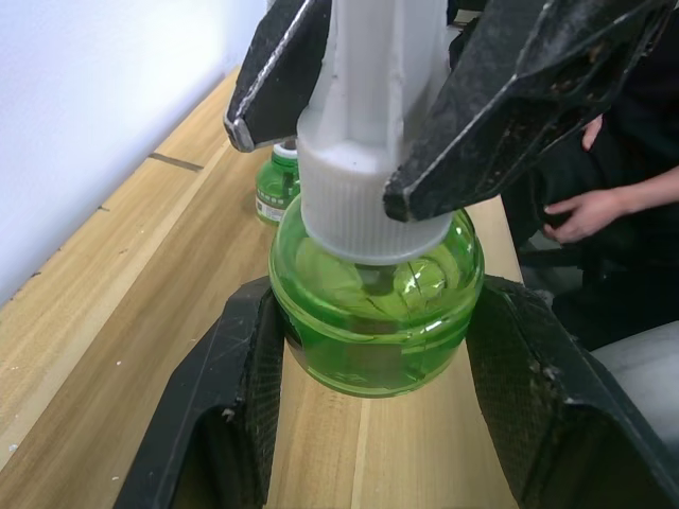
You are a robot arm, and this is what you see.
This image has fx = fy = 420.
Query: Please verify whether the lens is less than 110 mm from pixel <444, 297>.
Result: yes
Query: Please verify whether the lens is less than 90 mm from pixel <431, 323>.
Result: yes
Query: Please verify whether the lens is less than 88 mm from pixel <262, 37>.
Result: yes
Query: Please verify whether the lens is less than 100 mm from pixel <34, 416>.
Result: no
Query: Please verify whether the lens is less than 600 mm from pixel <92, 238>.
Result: yes
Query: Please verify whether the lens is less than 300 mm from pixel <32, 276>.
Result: yes
